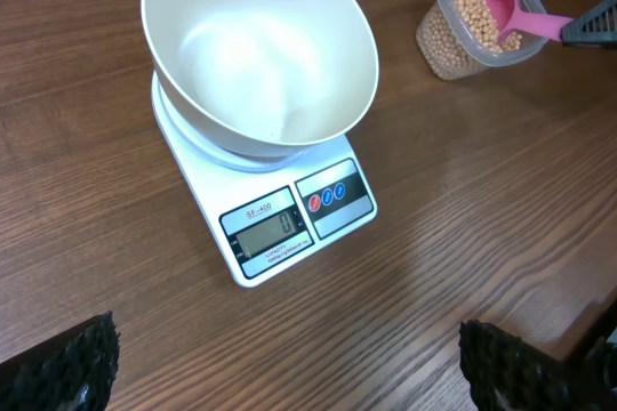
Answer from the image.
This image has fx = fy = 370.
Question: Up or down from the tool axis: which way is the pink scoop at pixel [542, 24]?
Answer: up

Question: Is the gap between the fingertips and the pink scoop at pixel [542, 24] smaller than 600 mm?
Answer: yes

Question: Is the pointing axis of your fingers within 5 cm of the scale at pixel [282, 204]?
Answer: no

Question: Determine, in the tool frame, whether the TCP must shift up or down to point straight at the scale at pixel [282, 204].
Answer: down

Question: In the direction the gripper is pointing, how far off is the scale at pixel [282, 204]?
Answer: 207 mm

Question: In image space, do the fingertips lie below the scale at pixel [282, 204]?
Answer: yes

